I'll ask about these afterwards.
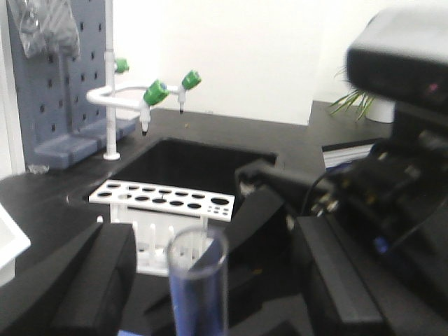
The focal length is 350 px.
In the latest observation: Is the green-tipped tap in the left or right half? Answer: left
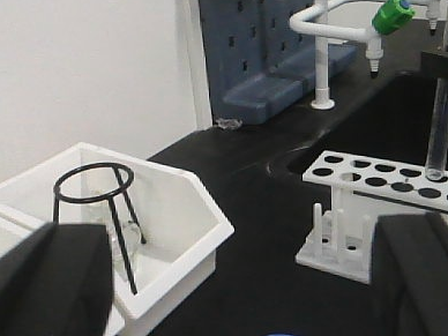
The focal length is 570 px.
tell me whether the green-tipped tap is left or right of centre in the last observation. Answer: right
